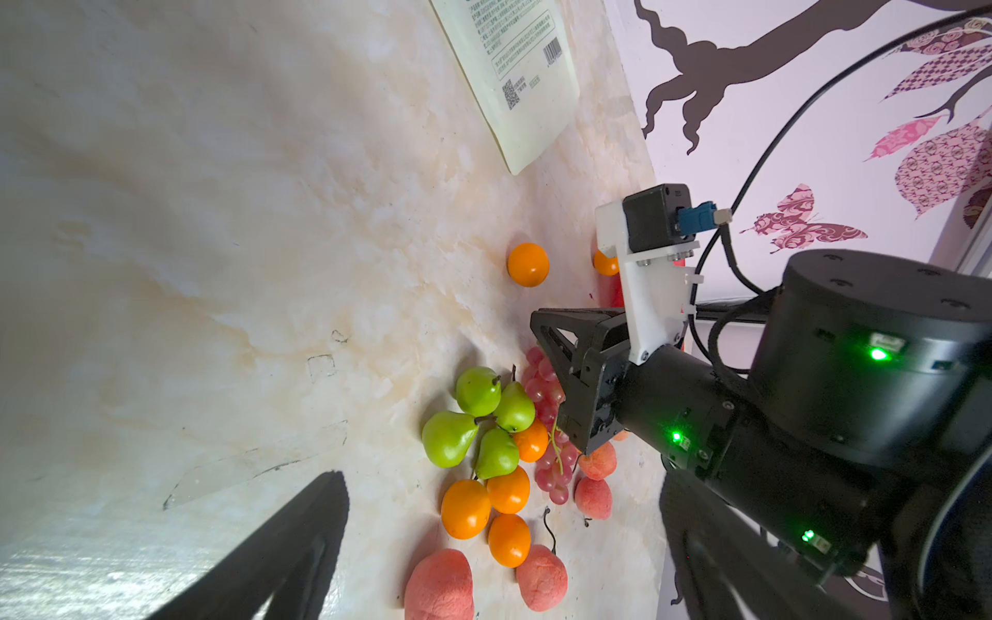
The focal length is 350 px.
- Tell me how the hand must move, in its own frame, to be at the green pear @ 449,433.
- Left: 2.8 cm, down: 7.2 cm, forward: 8.8 cm
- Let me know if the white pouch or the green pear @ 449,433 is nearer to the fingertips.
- The green pear
